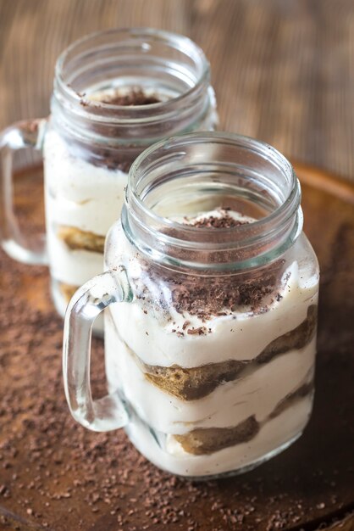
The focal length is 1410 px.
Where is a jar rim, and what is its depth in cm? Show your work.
Position in the image: (232, 237)
Edges: (125, 196), (301, 216)
Size in pixels = sqrt((301 - 125)^2 + (216 - 196)^2) = 177 px
Physical size ≈ 6.6 cm
Depth = focal length * physical size / size in pixels = 1410 * 6.6 / 177 = 52.6 cm
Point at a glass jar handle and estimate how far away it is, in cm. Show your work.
Position in the image: (81, 352)
Edges: (88, 427), (95, 277)
Size in pixels = sqrt((95 - 88)^2 + (427 - 277)^2) = 150 px
Physical size ≈ 5.9 cm
Depth = focal length * physical size / size in pixels = 1410 * 5.9 / 150 = 55.5 cm
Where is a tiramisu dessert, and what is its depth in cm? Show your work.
Position in the image: (112, 135)
Edges: (56, 305), (160, 30)
Size in pixels = sqrt((160 - 56)^2 + (305 - 30)^2) = 294 px
Physical size ≈ 12.8 cm
Depth = focal length * physical size / size in pixels = 1410 * 12.8 / 294 = 61.4 cm
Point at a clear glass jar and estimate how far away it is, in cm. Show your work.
Position in the image: (201, 309)
Edges: (186, 474), (219, 133)
Size in pixels = sqrt((219 - 186)^2 + (474 - 133)^2) = 343 px
Physical size ≈ 13.3 cm
Depth = focal length * physical size / size in pixels = 1410 * 13.3 / 343 = 54.7 cm
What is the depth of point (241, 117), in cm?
85.7
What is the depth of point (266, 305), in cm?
53.0
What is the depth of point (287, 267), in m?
0.543
